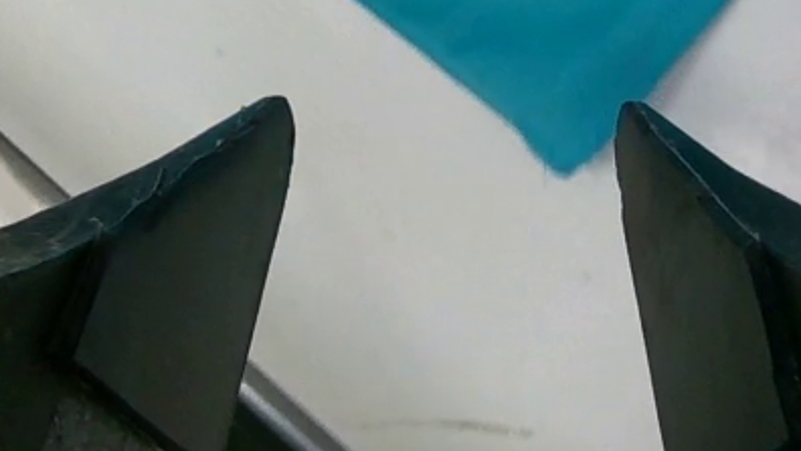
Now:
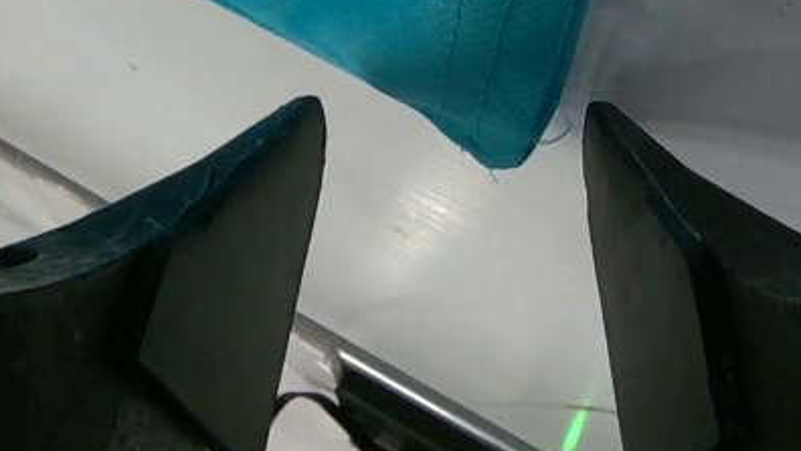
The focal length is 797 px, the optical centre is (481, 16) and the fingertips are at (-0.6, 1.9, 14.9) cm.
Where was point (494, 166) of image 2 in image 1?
[561, 171]
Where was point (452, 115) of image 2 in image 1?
[547, 129]
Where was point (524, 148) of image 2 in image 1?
[585, 158]
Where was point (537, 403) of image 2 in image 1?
[411, 421]
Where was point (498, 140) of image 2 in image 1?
[573, 150]
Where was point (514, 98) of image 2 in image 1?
[602, 119]
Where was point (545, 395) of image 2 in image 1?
[424, 411]
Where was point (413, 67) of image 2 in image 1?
[544, 94]
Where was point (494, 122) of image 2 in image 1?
[577, 136]
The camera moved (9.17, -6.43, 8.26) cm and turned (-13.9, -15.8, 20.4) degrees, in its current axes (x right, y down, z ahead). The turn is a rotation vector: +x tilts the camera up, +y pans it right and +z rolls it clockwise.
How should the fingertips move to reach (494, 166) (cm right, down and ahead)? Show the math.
Match in image 1: (561, 171)
Lens distortion: small
Without the rotation = (561, 171) rotated by (13.9, 15.8, -20.4) degrees = (807, -98)
Shift in x = 807 - 494 = 313 px
Pixels from centre = 807 - 481 = 326 px
Depth = (focal length * move right - pixels from centre * move ahead) / shift = (797 * 9.17 - 326 * 8.26) / 313 = (7308.49 - 2692.76) / 313 = 4615.73 / 313 = 14.7 cm
Right of the camera = (x - centre x) * depth / focal length = (494 - 481) * 14.7 / 797 = 0.2 cm
Down from the camera = (y - centre y) * depth / focal length = (166 - 16) * 14.7 / 797 = 2.8 cm
From the fingertips = (right, down, depth) - fingertips = (0.2, 2.8, 14.7) - (-0.6, 1.9, 14.9) = (0.8, 0.9, -0.2) cm
Would closing now pinch that exact spot? yes
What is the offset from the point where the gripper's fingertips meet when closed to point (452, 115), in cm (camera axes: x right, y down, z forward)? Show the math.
Match in image 1: (547, 129)
Lens distortion: small
Without the rotation = (547, 129) rotated by (13.9, 15.8, -20.4) degrees = (779, -135)
Shift in x = 779 - 452 = 327 px
Pixels from centre = 779 - 481 = 298 px
Depth = (focal length * move right - pixels from centre * move ahead) / shift = (797 * 9.17 - 298 * 8.26) / 327 = (7308.49 - 2461.48) / 327 = 4847.01 / 327 = 14.8 cm
Right of the camera = (x - centre x) * depth / focal length = (452 - 481) * 14.8 / 797 = -0.5 cm
Down from the camera = (y - centre y) * depth / focal length = (115 - 16) * 14.8 / 797 = 1.8 cm
From the fingertips = (right, down, depth) - fingertips = (-0.5, 1.8, 14.8) - (-0.6, 1.9, 14.9) = (0.1, -0.1, -0.1) cm
Would closing now pinch that exact spot? yes
